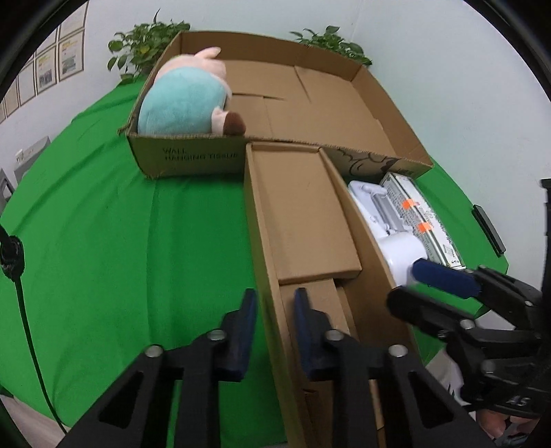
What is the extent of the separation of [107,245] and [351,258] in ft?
0.726

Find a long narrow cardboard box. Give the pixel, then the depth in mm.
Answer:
(303, 214), 166 mm

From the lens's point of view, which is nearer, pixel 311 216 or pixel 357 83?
pixel 311 216

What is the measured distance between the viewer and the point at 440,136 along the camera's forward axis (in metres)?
0.529

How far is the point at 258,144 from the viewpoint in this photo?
0.190 m

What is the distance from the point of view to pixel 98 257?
0.148 m

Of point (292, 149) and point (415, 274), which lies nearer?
point (415, 274)

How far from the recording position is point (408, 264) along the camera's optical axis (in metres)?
0.149

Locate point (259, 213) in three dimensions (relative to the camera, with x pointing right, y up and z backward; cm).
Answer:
(-1.1, 1.7, -14.5)

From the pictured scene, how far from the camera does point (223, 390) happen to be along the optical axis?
118 millimetres

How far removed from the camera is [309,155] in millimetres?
204

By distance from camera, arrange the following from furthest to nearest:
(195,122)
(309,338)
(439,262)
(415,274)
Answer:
(439,262), (195,122), (415,274), (309,338)

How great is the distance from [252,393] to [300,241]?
0.119 metres

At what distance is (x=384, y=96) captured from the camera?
0.348 m

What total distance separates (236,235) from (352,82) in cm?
53.4

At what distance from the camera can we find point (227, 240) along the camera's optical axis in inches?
7.57

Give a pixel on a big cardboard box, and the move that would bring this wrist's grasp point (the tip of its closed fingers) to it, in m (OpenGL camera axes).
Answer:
(330,114), offset (0.104, 0.272, -0.213)

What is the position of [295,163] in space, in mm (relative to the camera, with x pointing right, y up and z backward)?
(19, 72, -193)

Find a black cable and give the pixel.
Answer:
[27, 327]

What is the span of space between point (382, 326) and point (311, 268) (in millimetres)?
69
